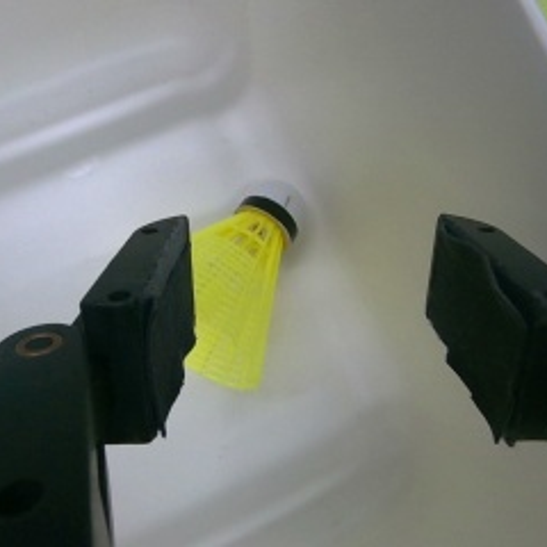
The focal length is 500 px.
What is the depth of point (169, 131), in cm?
21.9
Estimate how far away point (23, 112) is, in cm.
21.0
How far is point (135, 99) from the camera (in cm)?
21.8
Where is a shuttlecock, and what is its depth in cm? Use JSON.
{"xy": [240, 247], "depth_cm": 18.1}
